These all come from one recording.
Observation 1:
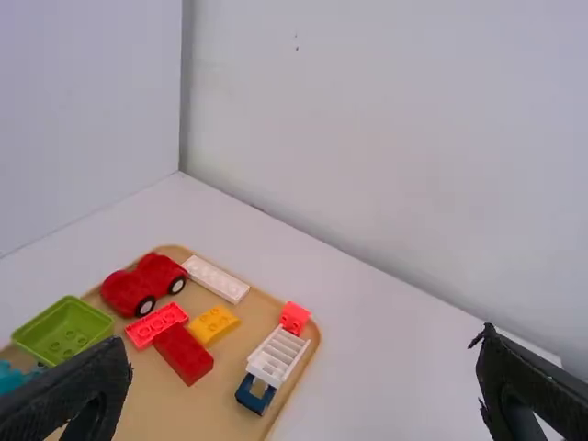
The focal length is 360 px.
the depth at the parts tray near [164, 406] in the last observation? 35.2 centimeters.
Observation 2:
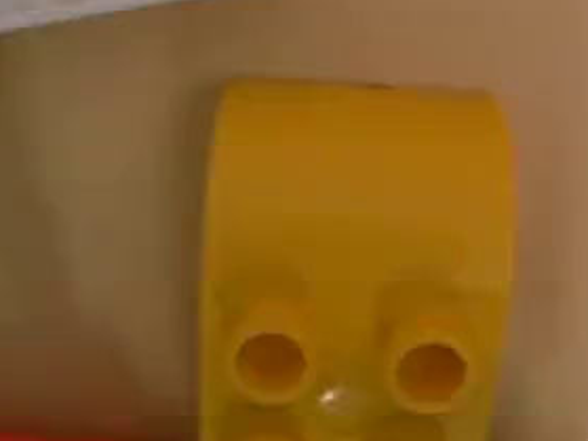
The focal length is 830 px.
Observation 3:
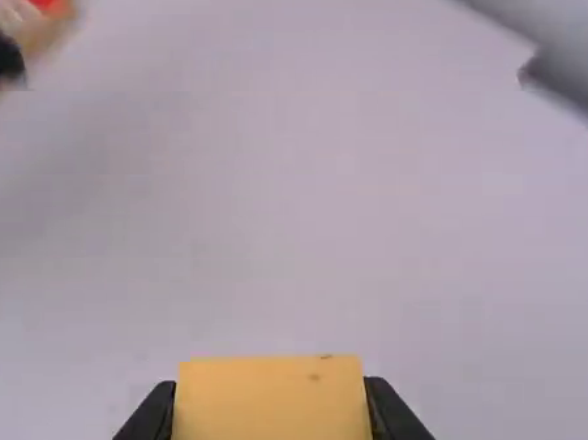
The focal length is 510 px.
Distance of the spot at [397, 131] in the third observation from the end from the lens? 51.6 centimeters.
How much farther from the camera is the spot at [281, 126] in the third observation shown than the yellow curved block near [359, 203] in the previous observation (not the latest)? 29.9 centimeters.
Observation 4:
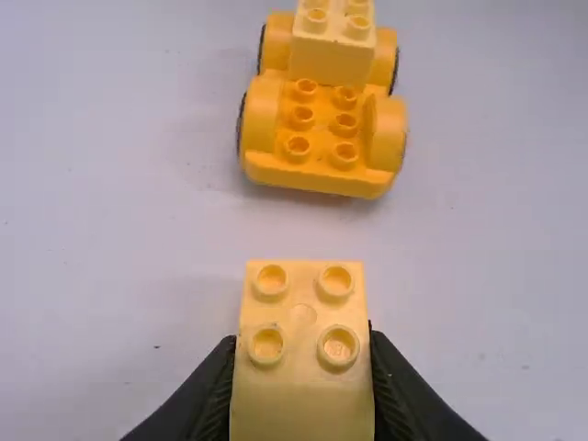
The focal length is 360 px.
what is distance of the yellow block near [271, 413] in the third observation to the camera 8.4 centimeters.
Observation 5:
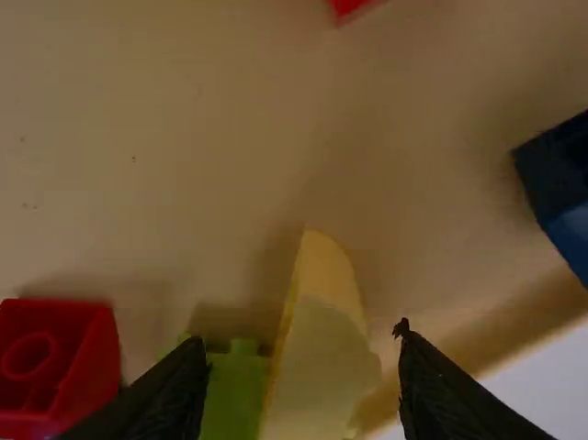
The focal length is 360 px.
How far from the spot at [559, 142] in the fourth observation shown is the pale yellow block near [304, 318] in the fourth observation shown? 17.6 centimeters.
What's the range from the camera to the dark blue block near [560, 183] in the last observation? 6.9 centimeters.
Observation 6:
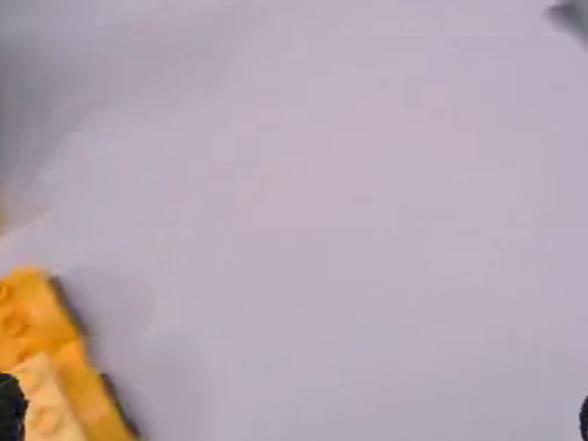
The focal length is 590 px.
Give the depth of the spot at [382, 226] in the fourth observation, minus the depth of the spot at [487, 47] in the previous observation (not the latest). 5.9 centimeters.
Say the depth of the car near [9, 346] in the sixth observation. 22.0 centimeters.
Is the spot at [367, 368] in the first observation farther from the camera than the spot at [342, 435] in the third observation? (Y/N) Y.
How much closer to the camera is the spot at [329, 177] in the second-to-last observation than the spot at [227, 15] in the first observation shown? 45.6 centimeters.
